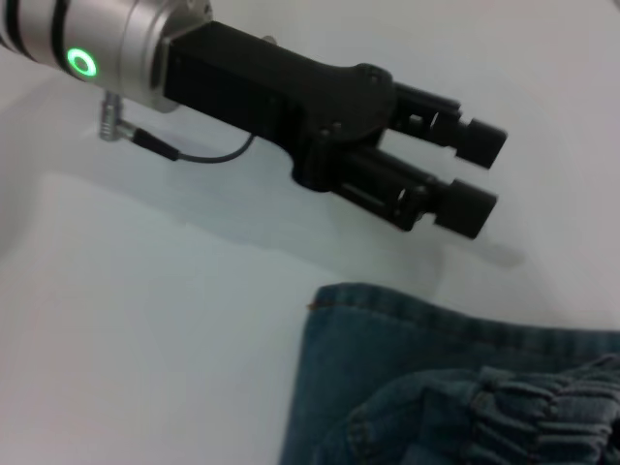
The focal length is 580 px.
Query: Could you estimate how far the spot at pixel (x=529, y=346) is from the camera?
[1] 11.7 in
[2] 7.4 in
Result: 1
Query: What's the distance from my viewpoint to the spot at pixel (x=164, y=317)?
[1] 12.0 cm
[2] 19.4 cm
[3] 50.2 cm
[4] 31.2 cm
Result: 4
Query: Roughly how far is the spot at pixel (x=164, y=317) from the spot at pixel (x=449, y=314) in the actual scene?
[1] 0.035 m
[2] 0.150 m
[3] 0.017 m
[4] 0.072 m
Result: 2
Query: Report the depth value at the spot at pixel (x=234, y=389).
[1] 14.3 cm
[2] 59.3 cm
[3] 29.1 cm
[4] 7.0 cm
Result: 3
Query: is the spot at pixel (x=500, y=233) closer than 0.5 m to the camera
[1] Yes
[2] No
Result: 1
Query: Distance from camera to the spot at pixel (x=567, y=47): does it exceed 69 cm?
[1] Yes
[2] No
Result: 2
